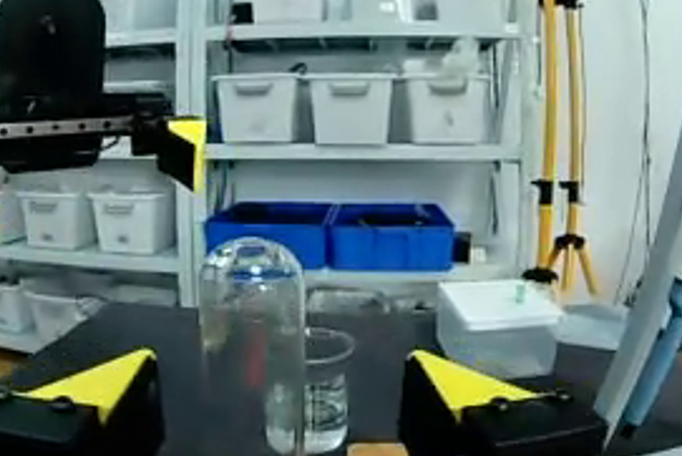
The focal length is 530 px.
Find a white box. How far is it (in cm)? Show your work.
Position in the image: (351, 102)
Endpoints: (313, 109), (388, 109)
Span in pixels = 388 - 313 = 75 px
Actual span ~ 24.5 cm
Depth = focal length * actual span / span in pixels = 530 * 24.5 / 75 = 173.1 cm
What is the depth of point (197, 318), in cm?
65.8
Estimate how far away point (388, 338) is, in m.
0.58
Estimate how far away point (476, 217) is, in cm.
225.0
